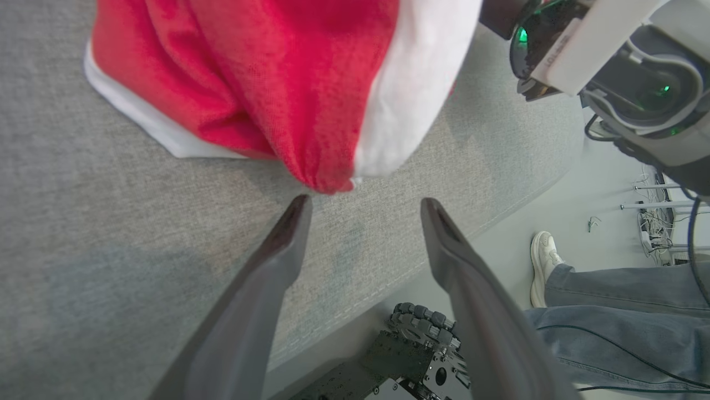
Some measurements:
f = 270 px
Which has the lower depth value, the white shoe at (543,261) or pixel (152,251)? pixel (152,251)
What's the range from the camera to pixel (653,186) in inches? 85.8 inches
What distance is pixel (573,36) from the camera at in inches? 4.4 inches
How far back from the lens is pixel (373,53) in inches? 2.6 inches
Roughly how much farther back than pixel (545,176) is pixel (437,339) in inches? 4.0 inches
